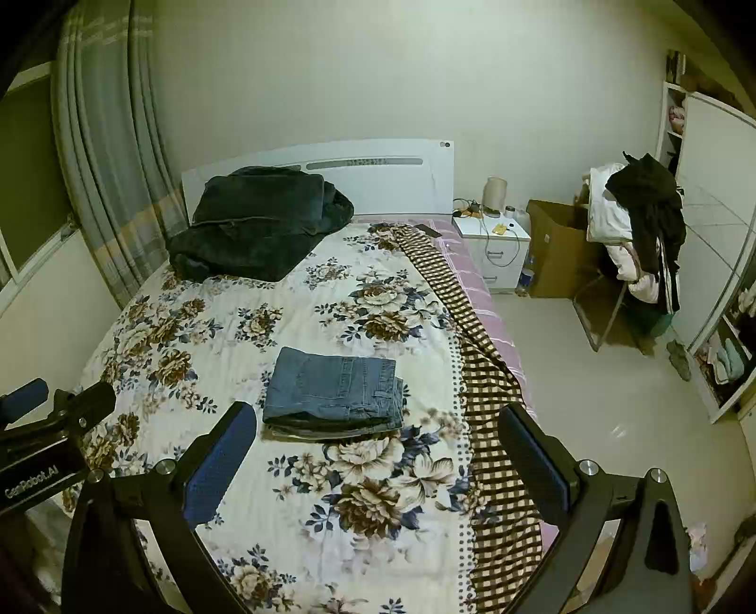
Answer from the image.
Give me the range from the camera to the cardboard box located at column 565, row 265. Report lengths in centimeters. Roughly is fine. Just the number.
156
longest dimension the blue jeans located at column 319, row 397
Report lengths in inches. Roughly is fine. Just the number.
13
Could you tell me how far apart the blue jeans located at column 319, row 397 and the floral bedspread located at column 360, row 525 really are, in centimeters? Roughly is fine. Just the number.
31
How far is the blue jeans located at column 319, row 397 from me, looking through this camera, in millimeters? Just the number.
639
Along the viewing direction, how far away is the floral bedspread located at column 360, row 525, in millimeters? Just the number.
513
